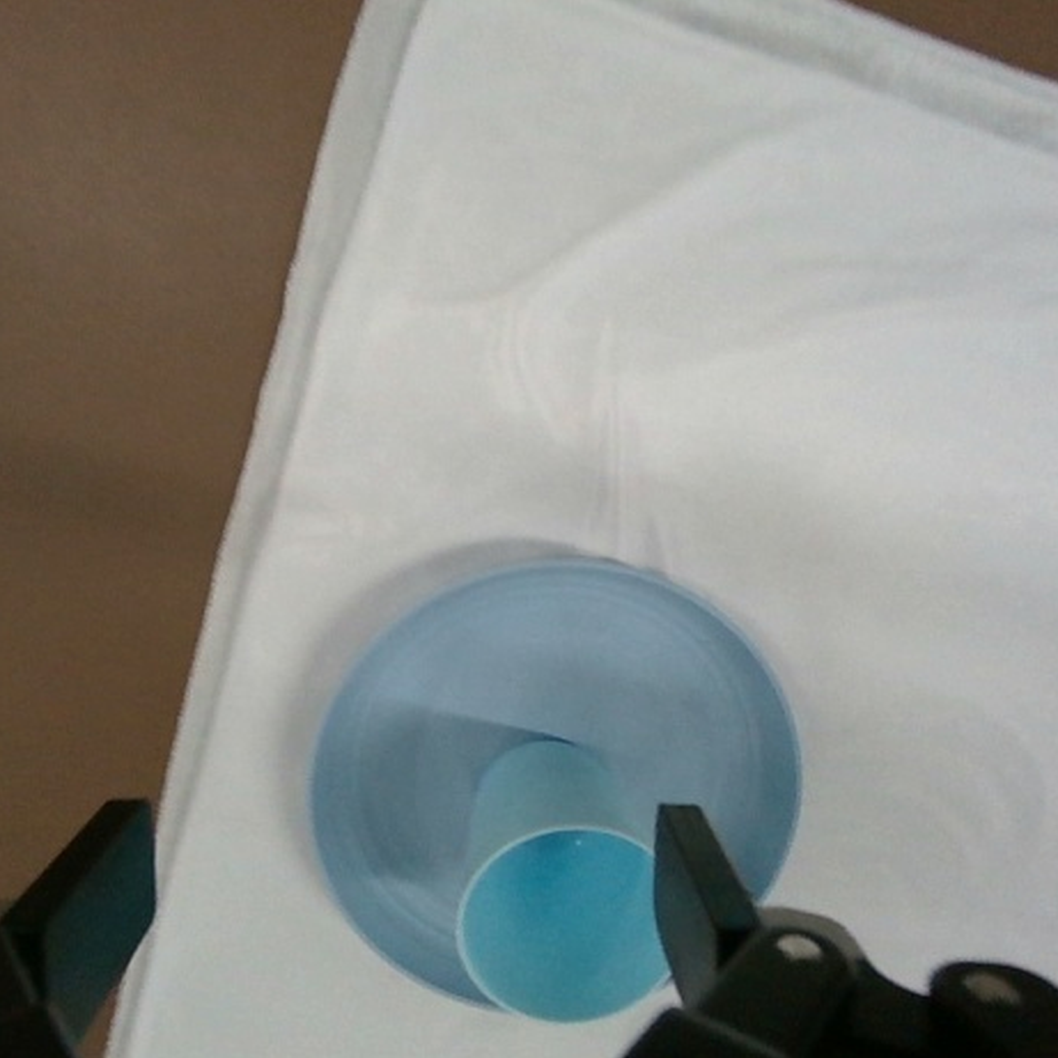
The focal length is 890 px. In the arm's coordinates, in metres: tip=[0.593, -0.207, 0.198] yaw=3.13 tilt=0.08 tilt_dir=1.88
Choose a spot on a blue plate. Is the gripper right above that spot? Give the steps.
Blue plate: at (581, 650)
Going straight down, the gripper lands at: (421, 598)
Error right in the image ≈ 0.065 m
Error up in the image ≈ -0.024 m
Image right, in the arm's axes = (cos(yaw), sin(yaw)) = (cos(3.13), sin(3.13)) = (-1.000, 0.012)
Image up, in the arm's axes = (-sin(yaw), cos(yaw)) = (-0.012, -1.000)
Move = error right × image right + error up × image up = 0.065 × (-1.000, 0.012) + (-0.024) × (-0.012, -1.000) = (-0.065, 0.025) m
New position = tip + move = (0.593, -0.207) + (-0.065, 0.025) = (0.528, -0.182) m
Distance to move = √((-0.065)² + 0.025²) = 0.070 m
Lined up (within 0.02 m)? 0.070 ≥ 0.02, so no
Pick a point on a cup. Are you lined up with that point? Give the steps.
Cup: at (556, 919)
Going straight down, the gripper lands at: (421, 598)
Error right in the image ≈ 0.049 m
Error up in the image ≈ -0.119 m
Image right, in the arm's axes = (cos(yaw), sin(yaw)) = (cos(3.13), sin(3.13)) = (-1.000, 0.012)
Image up, in the arm's axes = (-sin(yaw), cos(yaw)) = (-0.012, -1.000)
Move = error right × image right + error up × image up = 0.049 × (-1.000, 0.012) + (-0.119) × (-0.012, -1.000) = (-0.048, 0.120) m
New position = tip + move = (0.593, -0.207) + (-0.048, 0.120) = (0.545, -0.087) m
Distance to move = √((-0.048)² + 0.120²) = 0.129 m
Lined up (within 0.02 m)? 0.129 ≥ 0.02, so no
